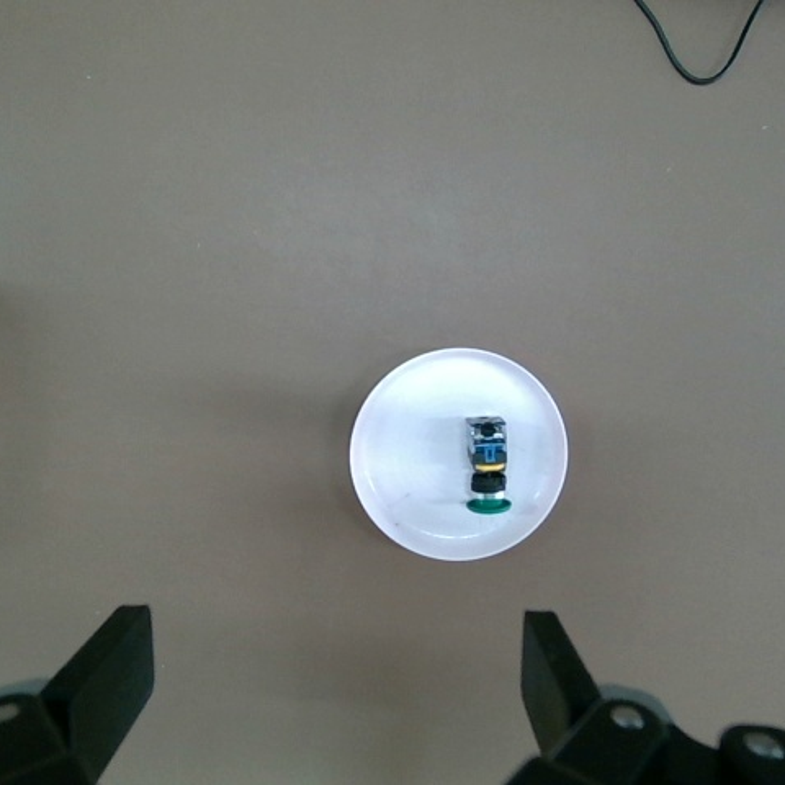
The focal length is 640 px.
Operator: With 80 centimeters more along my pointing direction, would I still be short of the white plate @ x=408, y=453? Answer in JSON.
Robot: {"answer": false}
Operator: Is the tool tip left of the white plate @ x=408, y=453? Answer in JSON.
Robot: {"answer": true}
